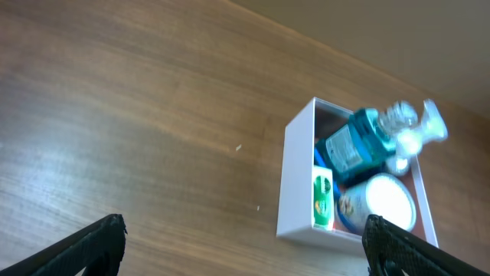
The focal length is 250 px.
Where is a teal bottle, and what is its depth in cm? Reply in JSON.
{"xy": [357, 148], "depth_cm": 34.4}
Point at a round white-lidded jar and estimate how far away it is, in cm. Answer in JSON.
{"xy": [380, 196], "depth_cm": 34.3}
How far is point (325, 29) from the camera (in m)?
0.59
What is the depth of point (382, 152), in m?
0.32
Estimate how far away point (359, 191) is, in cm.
35.6
